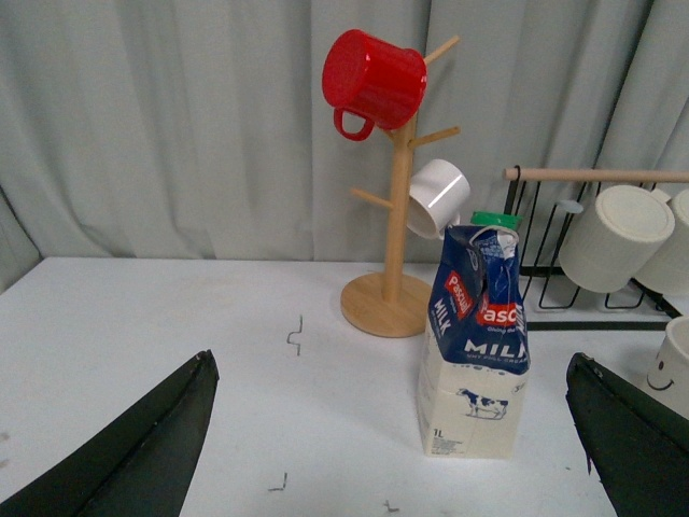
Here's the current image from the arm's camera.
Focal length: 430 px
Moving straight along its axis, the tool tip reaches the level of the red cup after 12 inches.
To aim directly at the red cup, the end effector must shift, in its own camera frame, up.
